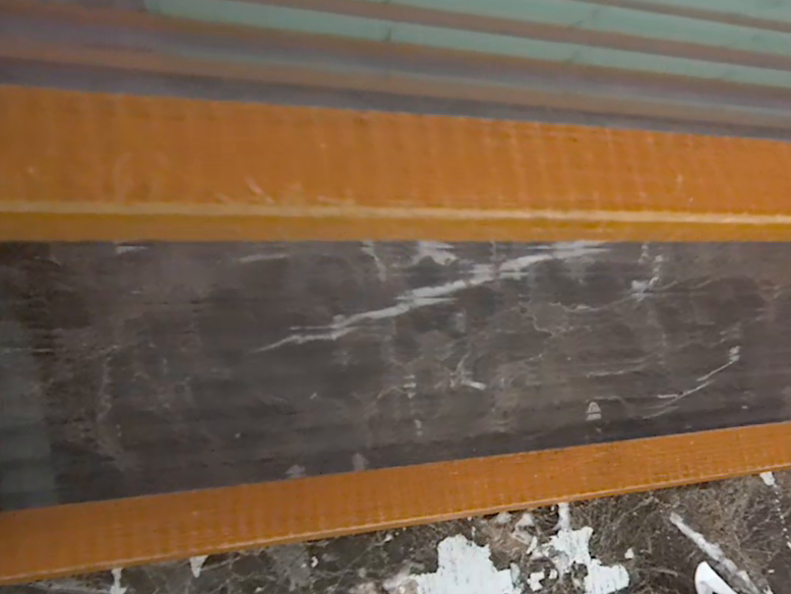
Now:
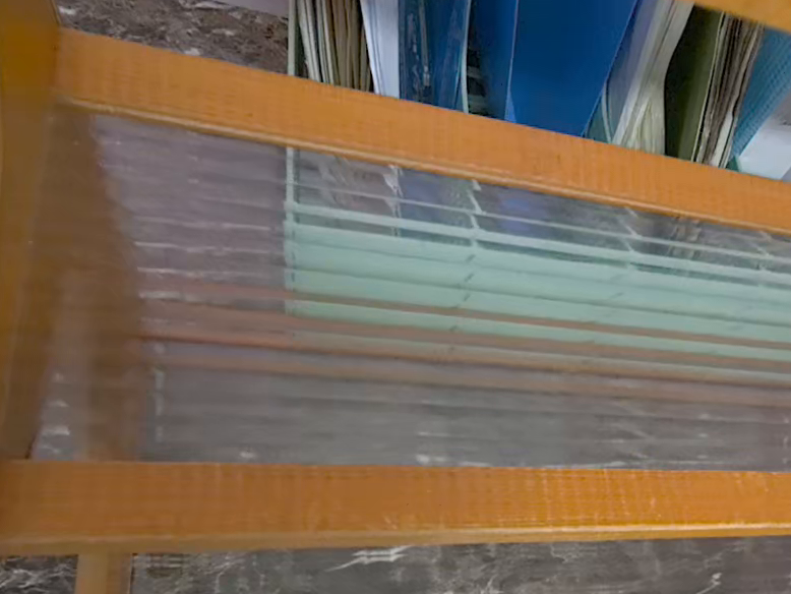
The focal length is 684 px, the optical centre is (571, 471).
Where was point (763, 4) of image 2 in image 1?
out of view
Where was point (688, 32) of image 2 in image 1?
out of view
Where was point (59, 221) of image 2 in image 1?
out of view
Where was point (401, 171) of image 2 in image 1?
out of view
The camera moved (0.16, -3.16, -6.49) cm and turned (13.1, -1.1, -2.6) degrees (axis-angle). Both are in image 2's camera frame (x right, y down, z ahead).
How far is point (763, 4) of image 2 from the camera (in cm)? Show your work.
Same point in image 1: out of view, so can't triangulate
Estimated depth ≈ 10.1 cm
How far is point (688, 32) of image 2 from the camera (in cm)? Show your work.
Same point in image 1: out of view, so can't triangulate
Estimated depth ≈ 31.8 cm
